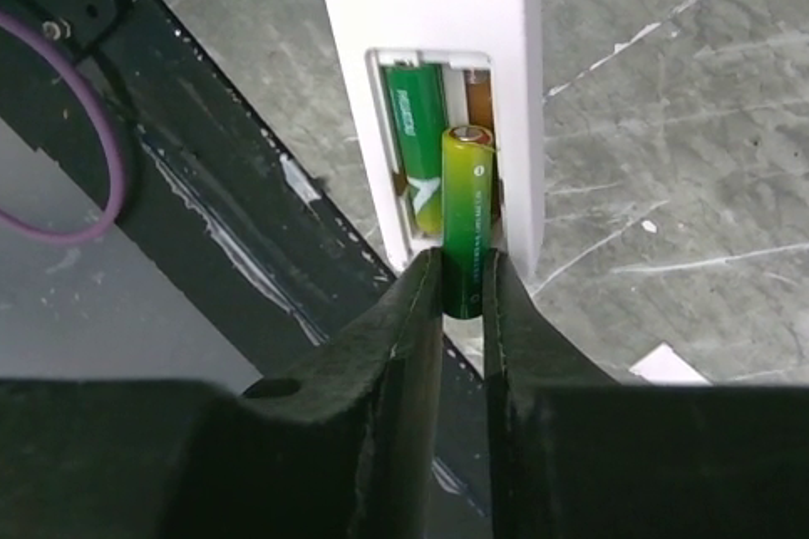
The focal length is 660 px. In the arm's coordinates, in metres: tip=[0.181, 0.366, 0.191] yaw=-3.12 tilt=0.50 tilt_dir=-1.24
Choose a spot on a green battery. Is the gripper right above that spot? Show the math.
Green battery: at (468, 143)
Where the gripper would land: (462, 262)
Offset right in the image ≈ 0.006 m
Offset up in the image ≈ 0.034 m
Image right, in the arm's axes = (cos(yaw), sin(yaw)) = (cos(-3.12), sin(-3.12)) = (-1.000, -0.022)
Image up, in the arm's axes = (-sin(yaw), cos(yaw)) = (0.022, -1.000)
Move = offset right × image right + offset up × image up = 0.006 × (-1.000, -0.022) + 0.034 × (0.022, -1.000) = (-0.005, -0.034) m
New position = tip + move = (0.181, 0.366) + (-0.005, -0.034) = (0.176, 0.332) m
Distance to move = √((-0.005)² + (-0.034)²) = 0.034 m
Lined up (within 0.02 m)? 0.034 ≥ 0.02, so no
